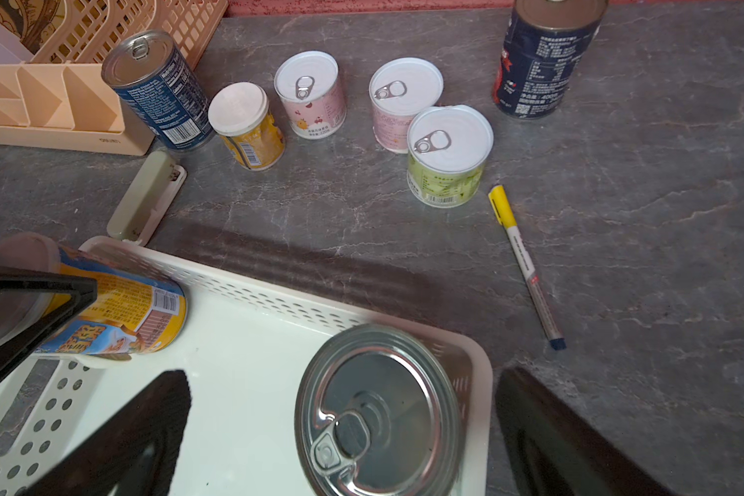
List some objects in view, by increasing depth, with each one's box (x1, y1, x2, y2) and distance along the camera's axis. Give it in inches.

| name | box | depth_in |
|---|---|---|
| green can | [407, 105, 494, 208] | 11.9 |
| yellow marker pen | [489, 185, 566, 350] | 12.6 |
| pink can | [369, 58, 444, 153] | 13.7 |
| dark blue can | [102, 30, 214, 151] | 14.2 |
| pink can | [274, 51, 346, 139] | 14.8 |

